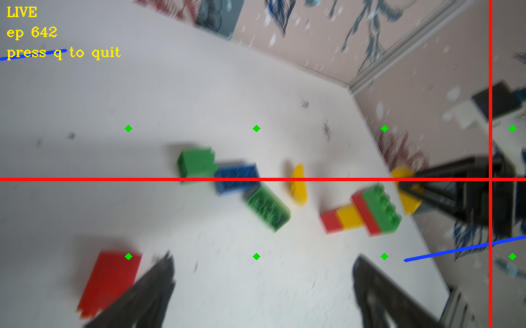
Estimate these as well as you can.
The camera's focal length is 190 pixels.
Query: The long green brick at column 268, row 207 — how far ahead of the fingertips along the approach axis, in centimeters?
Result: 15.8 cm
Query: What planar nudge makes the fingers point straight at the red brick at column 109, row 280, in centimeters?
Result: left: 12.4 cm; down: 6.2 cm
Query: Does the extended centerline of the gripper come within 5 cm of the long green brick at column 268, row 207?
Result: no
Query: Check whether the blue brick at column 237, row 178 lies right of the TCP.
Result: no
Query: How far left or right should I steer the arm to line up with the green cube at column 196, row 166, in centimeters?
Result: left: 8.1 cm
